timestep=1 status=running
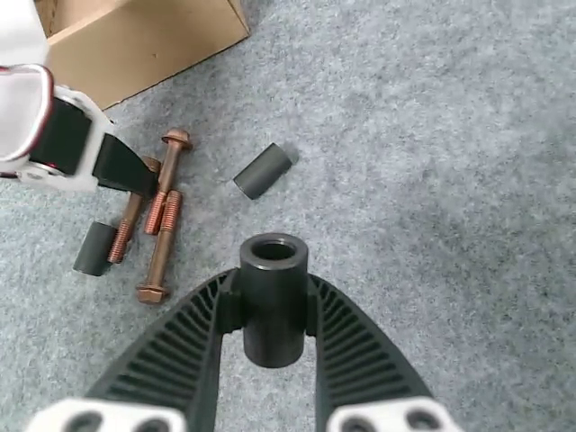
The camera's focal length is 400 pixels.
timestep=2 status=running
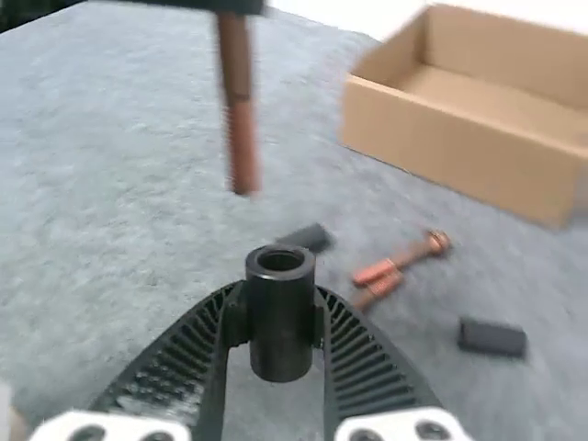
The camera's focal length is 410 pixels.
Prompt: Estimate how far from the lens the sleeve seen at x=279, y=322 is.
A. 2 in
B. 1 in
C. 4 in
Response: C

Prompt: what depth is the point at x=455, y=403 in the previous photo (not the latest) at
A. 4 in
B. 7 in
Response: B

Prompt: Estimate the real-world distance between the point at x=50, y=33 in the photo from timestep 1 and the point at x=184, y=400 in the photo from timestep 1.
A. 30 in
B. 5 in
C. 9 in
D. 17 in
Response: D

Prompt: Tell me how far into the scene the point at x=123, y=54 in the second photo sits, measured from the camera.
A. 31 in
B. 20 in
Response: B

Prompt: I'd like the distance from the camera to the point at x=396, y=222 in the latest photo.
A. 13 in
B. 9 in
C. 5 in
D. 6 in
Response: A

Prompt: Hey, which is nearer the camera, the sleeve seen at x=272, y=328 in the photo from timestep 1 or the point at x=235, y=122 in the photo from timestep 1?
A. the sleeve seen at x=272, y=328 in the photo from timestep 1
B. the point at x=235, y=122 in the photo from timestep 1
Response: A

